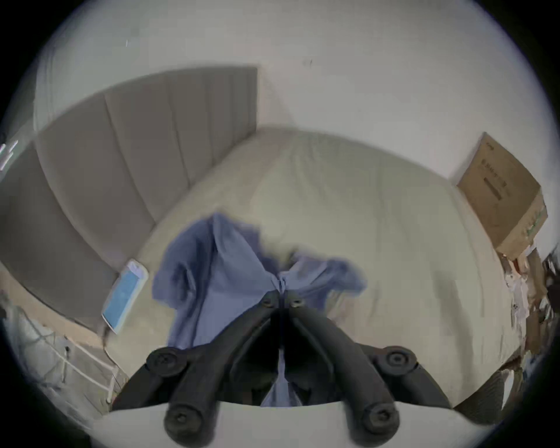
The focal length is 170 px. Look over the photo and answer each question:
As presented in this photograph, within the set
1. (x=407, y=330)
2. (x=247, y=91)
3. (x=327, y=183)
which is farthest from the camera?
(x=247, y=91)

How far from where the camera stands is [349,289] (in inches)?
11.15

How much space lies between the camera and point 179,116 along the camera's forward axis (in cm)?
31.3

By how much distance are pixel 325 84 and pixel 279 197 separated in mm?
733

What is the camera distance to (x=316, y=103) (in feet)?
2.428

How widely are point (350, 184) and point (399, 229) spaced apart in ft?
0.717

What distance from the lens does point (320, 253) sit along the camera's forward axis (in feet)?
1.111

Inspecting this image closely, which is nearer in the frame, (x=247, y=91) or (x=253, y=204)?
(x=253, y=204)

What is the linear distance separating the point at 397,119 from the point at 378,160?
0.321 metres

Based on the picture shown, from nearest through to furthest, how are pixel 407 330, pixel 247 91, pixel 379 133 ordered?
pixel 407 330 → pixel 247 91 → pixel 379 133

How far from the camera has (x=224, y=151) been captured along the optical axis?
1.951ft

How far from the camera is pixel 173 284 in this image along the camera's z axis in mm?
239

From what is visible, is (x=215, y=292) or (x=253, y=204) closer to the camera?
(x=215, y=292)

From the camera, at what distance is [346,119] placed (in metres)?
0.760

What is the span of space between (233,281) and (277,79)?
0.983 m

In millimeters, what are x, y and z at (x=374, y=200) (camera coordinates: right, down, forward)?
(301, -78, 471)

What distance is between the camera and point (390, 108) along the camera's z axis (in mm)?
626

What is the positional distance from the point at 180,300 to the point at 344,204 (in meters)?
0.451

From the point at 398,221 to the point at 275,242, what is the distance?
0.370 metres

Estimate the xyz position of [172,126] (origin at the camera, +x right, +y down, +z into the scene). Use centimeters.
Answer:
(-26.5, -24.2, 30.3)

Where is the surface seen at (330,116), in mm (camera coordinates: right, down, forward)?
(281, -604, 775)

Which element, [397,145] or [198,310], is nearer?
[198,310]

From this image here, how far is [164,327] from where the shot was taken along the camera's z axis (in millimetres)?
215
